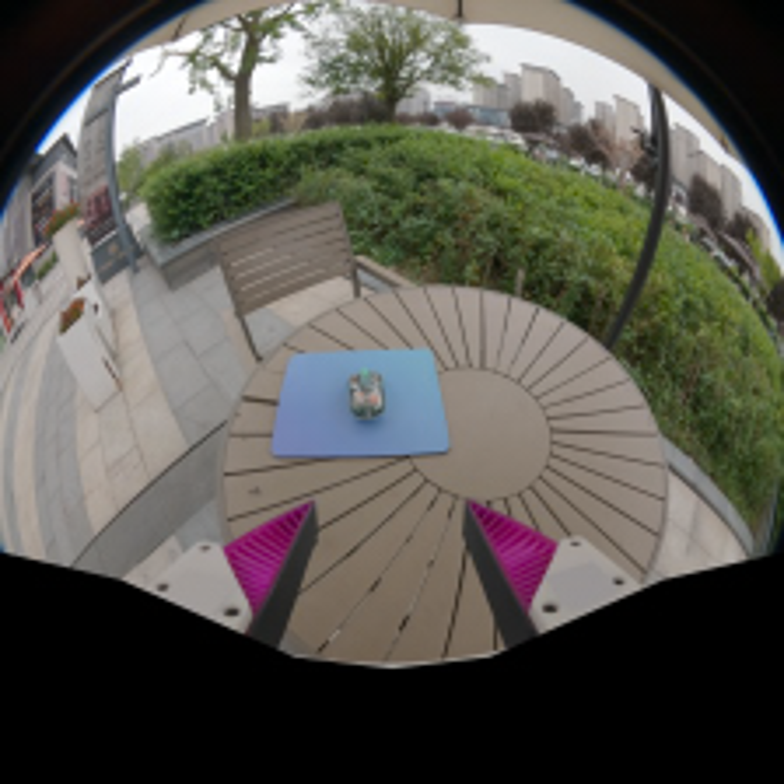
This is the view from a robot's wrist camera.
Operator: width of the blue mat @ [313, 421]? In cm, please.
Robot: 26.1
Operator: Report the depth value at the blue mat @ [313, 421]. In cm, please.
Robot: 45.9
